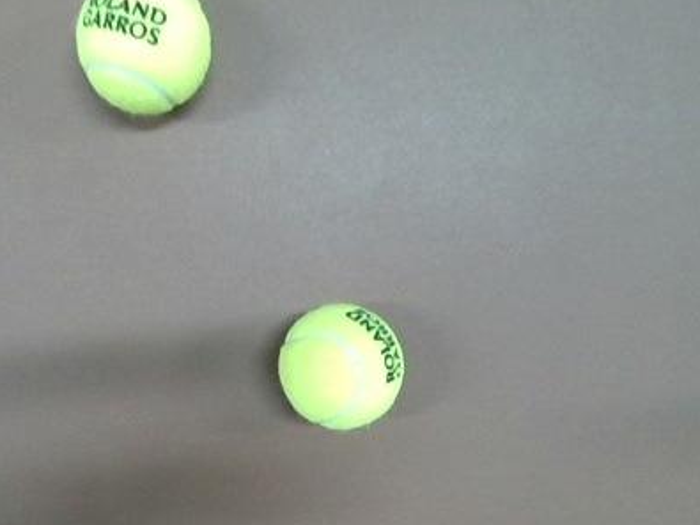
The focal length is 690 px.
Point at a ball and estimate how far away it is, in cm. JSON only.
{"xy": [142, 36], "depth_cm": 32.1}
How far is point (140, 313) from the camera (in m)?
0.407
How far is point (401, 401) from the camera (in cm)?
41.1
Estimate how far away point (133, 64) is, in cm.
32.7
